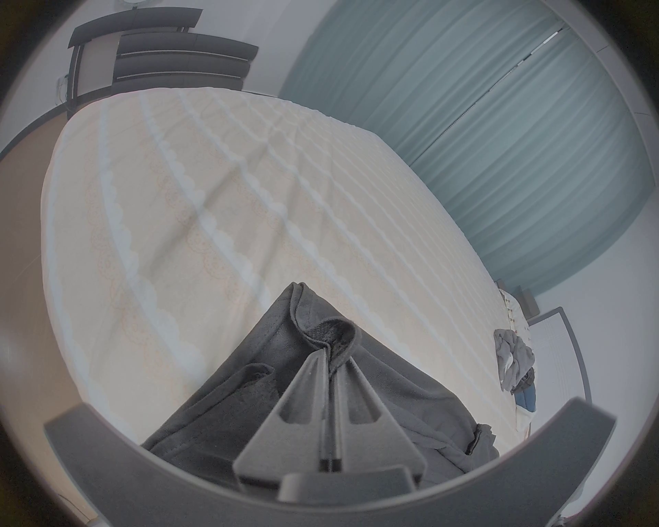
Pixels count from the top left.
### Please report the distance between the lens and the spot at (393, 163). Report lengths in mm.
760mm

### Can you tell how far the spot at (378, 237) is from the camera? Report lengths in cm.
29.5cm

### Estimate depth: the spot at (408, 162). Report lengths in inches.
50.8in

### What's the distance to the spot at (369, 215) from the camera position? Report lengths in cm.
31.6cm

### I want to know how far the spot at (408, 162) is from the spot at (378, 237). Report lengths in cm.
140.5cm

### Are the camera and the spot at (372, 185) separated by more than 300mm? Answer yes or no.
yes

